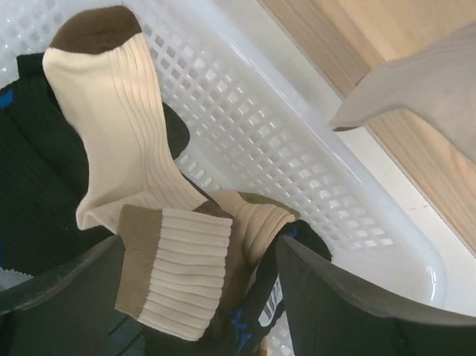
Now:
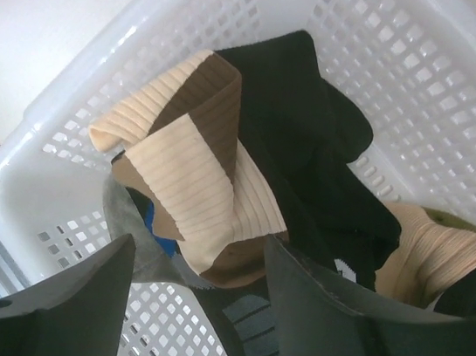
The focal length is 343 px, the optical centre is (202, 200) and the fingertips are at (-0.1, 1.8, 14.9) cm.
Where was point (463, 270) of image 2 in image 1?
[269, 237]
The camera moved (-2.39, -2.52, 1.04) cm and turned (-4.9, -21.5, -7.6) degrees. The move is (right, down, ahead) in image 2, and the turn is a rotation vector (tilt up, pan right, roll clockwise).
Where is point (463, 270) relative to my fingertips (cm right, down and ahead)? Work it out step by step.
Same point in image 1: (269, 237)
Lens distortion: small
With the camera's turn undone = (269, 237) rotated by (4.9, 21.5, 7.6) degrees = (415, 230)
Parallax in x = 415 - 463 = -48 px
Pixels from centre = 415 - 202 = 213 px
Depth = (focal length * move right - pixels from centre * move ahead) / parallax = (343 * (-2.39) - 213 * 1.04) / (-48) = (-819.77 - 221.52) / (-48) = -1041.29 / (-48) = 21.7 cm
Right of the camera: about 16.7 cm
Down from the camera: about 4.6 cm
Offset = (right, down, depth) - fingertips = (16.7, 4.6, 21.7) - (-0.1, 1.8, 14.9) = (16.8, 2.8, 6.8) cm
Would the fingertips close on that exact spot? no
